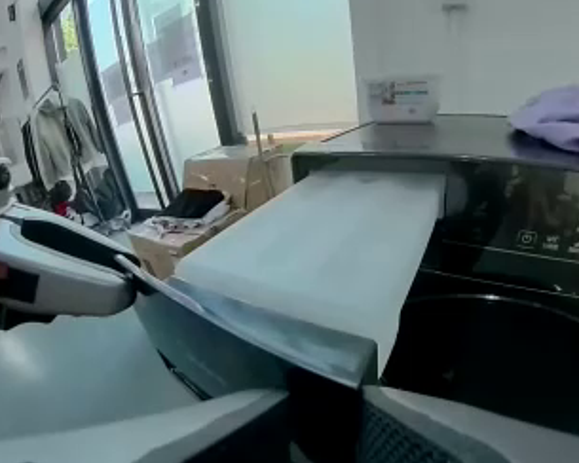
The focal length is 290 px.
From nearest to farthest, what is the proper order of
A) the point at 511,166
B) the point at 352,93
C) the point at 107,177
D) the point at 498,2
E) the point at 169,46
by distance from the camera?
the point at 511,166
the point at 498,2
the point at 352,93
the point at 169,46
the point at 107,177

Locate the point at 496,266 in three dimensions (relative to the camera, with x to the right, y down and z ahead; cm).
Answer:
(21.6, 3.5, 25.4)

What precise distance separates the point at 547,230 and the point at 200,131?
2.087m

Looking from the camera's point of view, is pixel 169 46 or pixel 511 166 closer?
pixel 511 166

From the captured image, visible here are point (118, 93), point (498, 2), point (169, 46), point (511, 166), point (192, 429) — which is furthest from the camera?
point (118, 93)

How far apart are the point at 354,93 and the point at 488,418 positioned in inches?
56.95

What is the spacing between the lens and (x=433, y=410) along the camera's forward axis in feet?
0.231

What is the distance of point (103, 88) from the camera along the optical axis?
234.3 cm

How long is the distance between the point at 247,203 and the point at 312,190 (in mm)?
1018

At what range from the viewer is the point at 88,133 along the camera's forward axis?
2481 mm

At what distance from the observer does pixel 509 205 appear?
8.93 inches

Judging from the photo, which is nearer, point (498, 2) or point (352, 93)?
point (498, 2)

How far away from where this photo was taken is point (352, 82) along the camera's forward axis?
1.276 m

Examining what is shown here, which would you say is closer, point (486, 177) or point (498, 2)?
point (486, 177)

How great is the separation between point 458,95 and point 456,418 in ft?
3.594

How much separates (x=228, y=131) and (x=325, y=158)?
62.00 inches

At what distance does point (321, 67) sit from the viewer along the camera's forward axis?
1.322m

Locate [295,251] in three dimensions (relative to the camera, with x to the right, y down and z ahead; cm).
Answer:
(0.4, 1.4, 20.0)

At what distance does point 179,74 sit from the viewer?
184.0 centimetres

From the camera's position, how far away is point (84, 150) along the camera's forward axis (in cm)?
244.8

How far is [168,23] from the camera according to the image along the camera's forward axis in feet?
5.577

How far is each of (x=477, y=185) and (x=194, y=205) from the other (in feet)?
4.064

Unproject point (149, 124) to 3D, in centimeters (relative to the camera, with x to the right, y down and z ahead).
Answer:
(-112.2, -84.9, 215.2)
